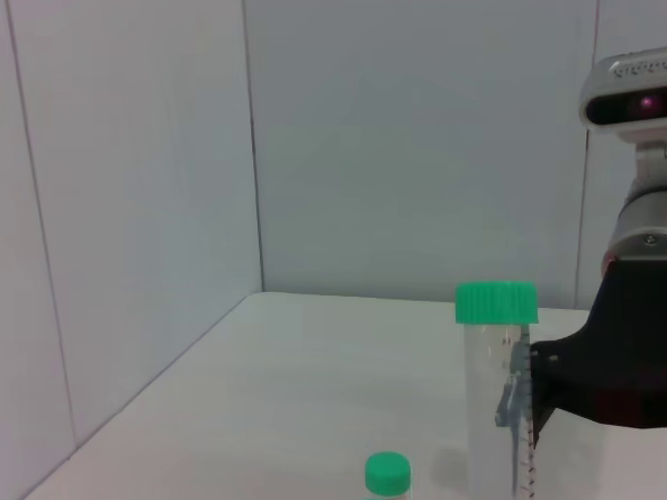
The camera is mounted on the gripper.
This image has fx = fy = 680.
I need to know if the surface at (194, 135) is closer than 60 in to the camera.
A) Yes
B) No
A

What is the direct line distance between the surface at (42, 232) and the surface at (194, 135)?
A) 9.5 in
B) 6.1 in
A

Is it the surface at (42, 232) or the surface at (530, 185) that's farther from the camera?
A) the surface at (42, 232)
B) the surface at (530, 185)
B

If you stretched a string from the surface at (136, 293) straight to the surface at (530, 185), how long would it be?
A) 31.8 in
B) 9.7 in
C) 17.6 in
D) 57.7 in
C

